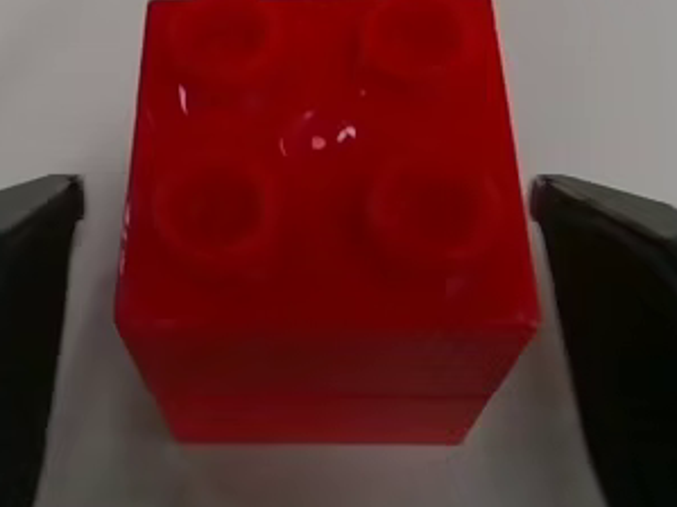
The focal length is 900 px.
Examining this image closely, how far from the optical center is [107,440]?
4.04 inches

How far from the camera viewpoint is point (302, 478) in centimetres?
10.3

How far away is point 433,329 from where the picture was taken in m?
0.077

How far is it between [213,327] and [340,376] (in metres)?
0.017

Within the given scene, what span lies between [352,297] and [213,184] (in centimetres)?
1.5

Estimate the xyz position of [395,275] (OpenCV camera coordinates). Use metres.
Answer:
(0.005, 0.002, 0.078)

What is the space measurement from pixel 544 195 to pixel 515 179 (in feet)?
0.067

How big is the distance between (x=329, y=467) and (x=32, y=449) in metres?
0.034

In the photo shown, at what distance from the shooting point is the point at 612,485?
88 mm

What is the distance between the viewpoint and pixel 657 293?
0.078 m

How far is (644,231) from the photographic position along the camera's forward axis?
0.272 ft

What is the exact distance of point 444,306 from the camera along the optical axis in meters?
0.077

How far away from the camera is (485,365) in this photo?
86 millimetres

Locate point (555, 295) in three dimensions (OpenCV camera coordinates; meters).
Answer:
(0.023, 0.004, 0.098)

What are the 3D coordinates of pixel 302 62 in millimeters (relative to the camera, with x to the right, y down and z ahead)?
(-3, -18, 85)

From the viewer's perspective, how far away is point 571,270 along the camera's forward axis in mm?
94

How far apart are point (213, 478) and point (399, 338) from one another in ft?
0.116
